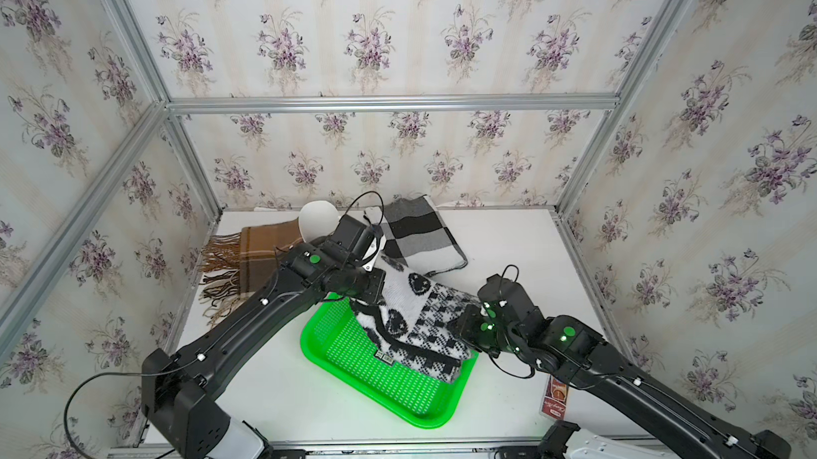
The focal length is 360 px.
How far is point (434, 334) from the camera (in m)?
0.732
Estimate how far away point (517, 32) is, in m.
0.870
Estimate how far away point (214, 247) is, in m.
1.130
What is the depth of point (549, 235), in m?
1.192
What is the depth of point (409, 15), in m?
0.842
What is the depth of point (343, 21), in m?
0.848
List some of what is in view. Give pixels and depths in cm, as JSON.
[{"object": "aluminium enclosure frame bars", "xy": [173, 106], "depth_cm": 95.5}]
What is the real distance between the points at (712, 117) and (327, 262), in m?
0.830
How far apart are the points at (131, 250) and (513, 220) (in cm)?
110.8
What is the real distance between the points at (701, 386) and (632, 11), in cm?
83.7
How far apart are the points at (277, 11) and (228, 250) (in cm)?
66.1
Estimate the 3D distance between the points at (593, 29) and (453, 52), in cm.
32.8
